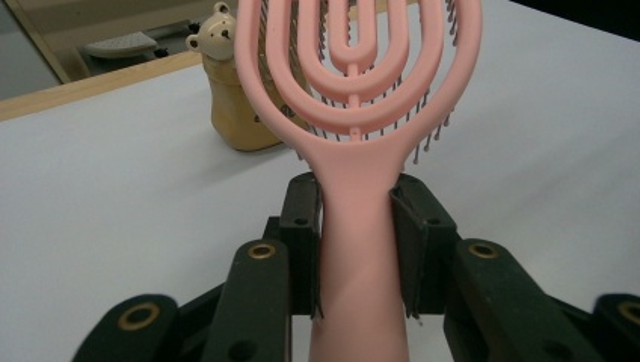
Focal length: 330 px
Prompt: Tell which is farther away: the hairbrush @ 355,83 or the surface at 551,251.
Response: The surface at 551,251

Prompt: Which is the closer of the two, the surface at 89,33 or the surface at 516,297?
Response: The surface at 516,297

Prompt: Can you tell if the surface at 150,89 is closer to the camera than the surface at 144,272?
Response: Nope

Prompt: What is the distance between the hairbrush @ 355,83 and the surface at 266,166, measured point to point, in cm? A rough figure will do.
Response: 17 cm

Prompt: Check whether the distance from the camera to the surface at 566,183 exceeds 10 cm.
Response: Yep

